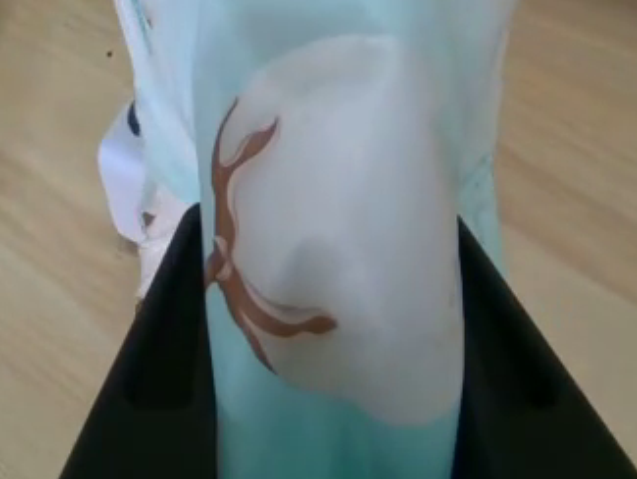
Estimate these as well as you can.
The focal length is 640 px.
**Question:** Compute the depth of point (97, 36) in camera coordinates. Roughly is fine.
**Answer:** It's roughly 28 cm from the lens.

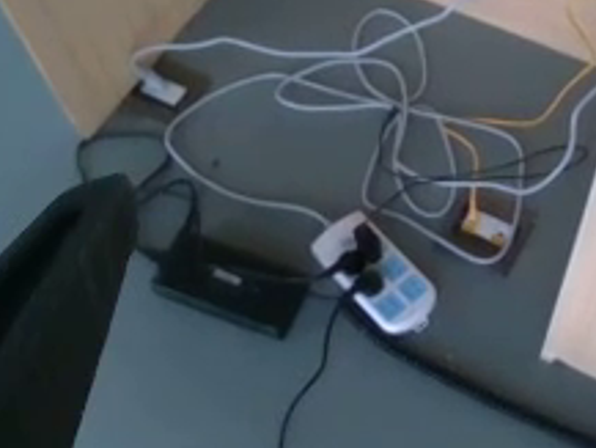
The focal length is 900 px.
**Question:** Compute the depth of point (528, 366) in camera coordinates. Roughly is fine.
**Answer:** It's roughly 105 cm from the lens.

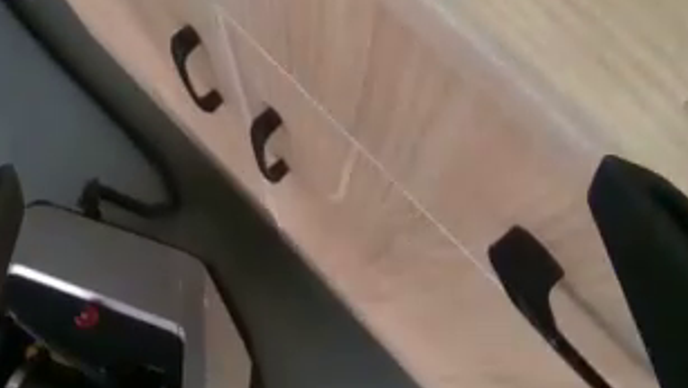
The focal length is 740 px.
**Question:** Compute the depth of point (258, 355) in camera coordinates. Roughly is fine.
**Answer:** It's roughly 103 cm from the lens.

